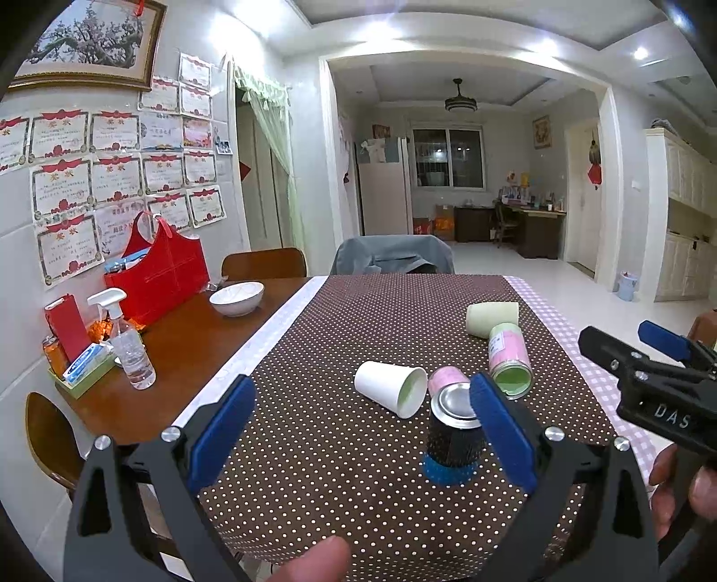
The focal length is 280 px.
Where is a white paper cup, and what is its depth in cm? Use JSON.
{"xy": [390, 388], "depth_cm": 34.1}
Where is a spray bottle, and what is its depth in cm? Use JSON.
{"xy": [127, 350], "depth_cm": 40.2}
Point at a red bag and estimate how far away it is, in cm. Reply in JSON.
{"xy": [161, 273], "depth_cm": 77.0}
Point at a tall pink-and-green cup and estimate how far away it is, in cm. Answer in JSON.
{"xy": [509, 360], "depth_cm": 34.8}
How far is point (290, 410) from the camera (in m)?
0.386
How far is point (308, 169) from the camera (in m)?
2.314
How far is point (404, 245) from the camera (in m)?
1.150
